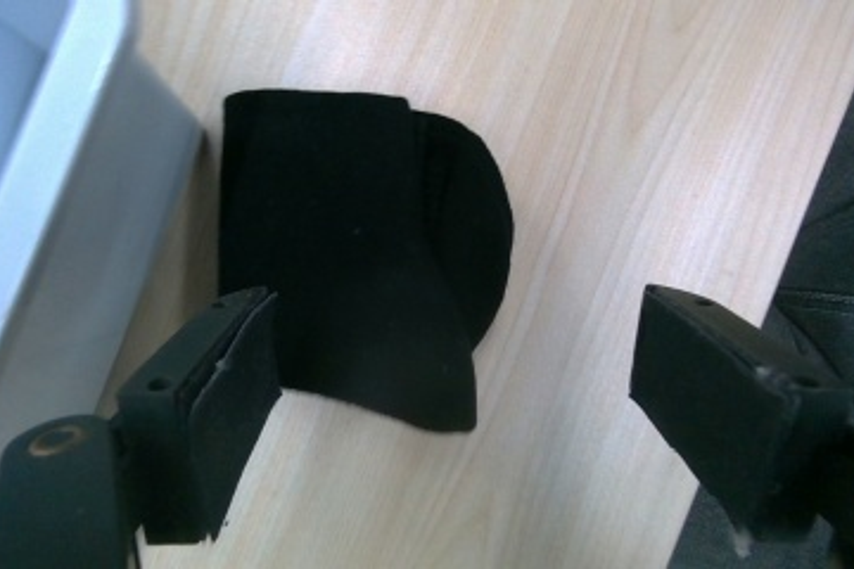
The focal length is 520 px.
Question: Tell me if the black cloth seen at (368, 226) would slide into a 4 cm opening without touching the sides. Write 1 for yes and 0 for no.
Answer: 0

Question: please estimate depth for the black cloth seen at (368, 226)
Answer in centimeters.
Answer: 17.1

